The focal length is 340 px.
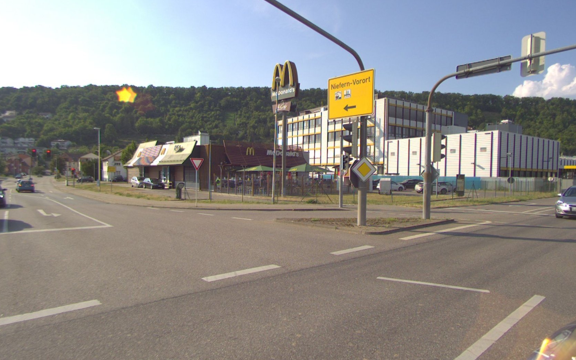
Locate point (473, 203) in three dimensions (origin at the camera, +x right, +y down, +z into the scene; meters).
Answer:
(12.35, 1.50, 23.46)

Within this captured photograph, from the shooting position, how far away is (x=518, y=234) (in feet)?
33.2

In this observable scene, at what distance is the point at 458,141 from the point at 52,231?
62828 mm

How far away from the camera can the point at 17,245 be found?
25.9ft

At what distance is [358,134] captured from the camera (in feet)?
259

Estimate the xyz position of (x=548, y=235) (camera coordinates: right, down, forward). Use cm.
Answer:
(734, 152, 1003)

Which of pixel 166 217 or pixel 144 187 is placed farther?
pixel 144 187

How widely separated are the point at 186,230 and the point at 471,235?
853 centimetres

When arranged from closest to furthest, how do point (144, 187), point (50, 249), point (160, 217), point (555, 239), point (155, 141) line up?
point (50, 249) < point (555, 239) < point (160, 217) < point (144, 187) < point (155, 141)

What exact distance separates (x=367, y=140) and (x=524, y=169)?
94.5ft

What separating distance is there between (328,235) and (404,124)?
71919 mm

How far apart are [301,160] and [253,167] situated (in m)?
12.5

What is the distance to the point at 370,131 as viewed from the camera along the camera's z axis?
7482 cm

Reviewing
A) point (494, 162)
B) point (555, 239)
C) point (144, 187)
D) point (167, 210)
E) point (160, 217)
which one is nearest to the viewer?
point (555, 239)

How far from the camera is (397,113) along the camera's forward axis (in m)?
74.9

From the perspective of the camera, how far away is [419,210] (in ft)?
63.3

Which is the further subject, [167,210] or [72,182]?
[72,182]

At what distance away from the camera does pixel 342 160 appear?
20.3 meters

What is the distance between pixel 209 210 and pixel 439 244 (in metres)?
13.8

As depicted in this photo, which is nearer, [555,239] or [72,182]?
[555,239]

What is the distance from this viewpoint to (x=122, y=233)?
388 inches

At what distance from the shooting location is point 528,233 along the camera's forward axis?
413 inches

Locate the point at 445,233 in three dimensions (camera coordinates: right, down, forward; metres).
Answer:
(4.69, 1.53, 10.40)
